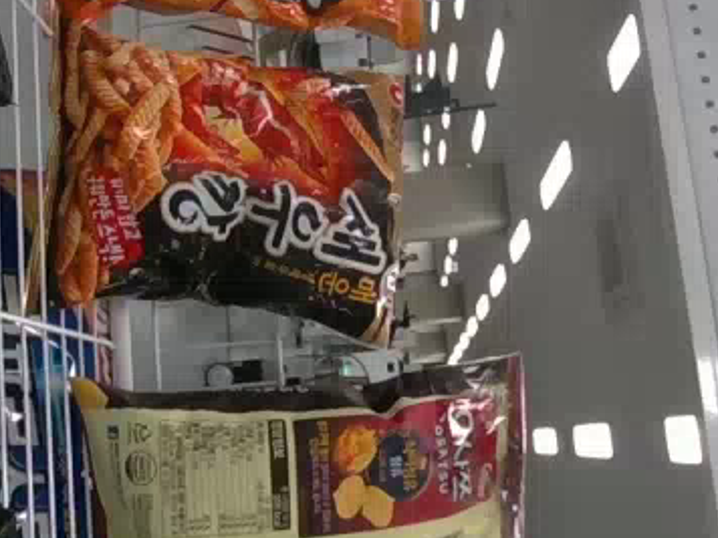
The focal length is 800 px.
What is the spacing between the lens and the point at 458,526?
1.419ft

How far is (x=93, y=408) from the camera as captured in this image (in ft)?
1.320

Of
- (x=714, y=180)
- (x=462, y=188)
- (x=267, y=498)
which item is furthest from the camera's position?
(x=462, y=188)

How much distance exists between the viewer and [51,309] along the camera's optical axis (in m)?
0.429

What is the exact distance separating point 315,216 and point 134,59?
131mm

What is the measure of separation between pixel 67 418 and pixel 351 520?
175 mm

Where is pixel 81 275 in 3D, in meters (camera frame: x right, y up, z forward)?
(-0.141, -0.003, 0.399)

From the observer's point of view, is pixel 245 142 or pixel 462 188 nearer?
pixel 245 142

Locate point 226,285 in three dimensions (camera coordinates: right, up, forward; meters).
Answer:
(-0.074, -0.009, 0.445)

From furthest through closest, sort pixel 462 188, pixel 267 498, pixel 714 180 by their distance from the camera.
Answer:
pixel 462 188, pixel 714 180, pixel 267 498

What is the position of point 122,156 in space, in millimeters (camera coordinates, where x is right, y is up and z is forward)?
(-122, 58, 407)

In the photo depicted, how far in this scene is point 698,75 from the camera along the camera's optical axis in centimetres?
50.2

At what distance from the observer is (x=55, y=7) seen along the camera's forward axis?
0.456 meters

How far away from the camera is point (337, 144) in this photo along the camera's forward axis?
46.1 cm

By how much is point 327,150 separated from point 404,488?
19.3 centimetres

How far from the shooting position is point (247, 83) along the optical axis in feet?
1.508

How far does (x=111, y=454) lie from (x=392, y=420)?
0.145 meters

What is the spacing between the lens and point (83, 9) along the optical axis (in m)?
0.459

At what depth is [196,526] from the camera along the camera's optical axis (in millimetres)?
392

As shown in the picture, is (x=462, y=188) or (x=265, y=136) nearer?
(x=265, y=136)

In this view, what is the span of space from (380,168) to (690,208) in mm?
189

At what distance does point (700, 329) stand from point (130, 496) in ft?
1.107

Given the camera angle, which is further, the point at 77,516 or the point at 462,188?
the point at 462,188
